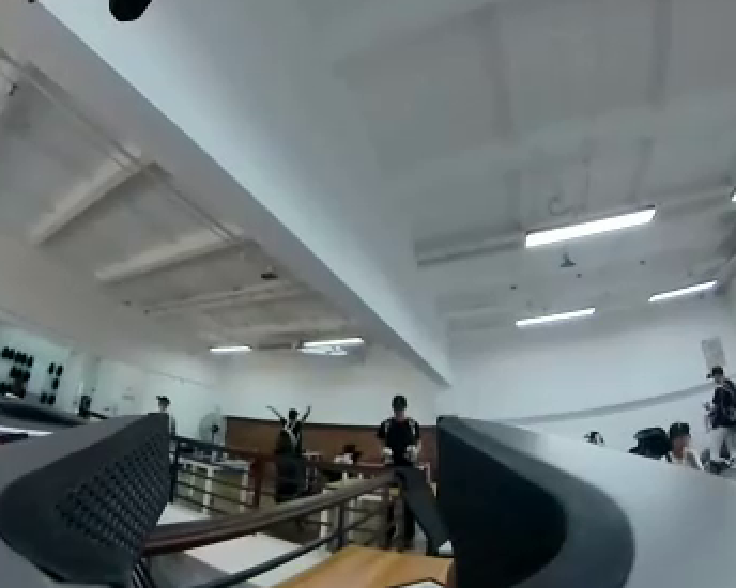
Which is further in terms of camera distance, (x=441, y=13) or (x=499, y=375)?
(x=499, y=375)

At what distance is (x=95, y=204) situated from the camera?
3376 millimetres

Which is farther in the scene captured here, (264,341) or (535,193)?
(264,341)

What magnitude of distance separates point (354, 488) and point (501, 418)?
5107mm

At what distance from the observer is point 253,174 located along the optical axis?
122.1 cm

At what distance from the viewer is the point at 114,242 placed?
4.23 m

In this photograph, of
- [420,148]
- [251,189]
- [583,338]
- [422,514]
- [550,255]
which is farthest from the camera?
[583,338]

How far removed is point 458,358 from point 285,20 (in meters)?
6.40

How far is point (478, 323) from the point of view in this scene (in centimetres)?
652.0

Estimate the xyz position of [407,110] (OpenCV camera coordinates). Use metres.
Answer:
(0.397, -1.626, 2.641)

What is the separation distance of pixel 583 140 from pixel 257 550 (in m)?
5.38

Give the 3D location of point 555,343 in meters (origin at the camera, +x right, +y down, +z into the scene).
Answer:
(3.659, 0.998, 6.091)

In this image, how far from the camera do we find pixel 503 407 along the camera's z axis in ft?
20.03

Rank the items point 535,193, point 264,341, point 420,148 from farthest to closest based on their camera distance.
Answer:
point 264,341 > point 535,193 > point 420,148

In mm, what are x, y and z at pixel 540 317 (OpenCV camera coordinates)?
(2808, 415, 5139)

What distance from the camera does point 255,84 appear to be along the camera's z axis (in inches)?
51.70

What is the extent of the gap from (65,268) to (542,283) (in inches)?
356.93

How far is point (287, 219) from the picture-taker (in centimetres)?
143.7

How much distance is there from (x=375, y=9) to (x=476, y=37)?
31.86 inches

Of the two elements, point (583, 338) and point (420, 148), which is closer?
point (420, 148)

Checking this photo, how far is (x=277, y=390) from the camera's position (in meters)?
7.29

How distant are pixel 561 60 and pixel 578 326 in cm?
520.7

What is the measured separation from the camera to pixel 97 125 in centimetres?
227.3
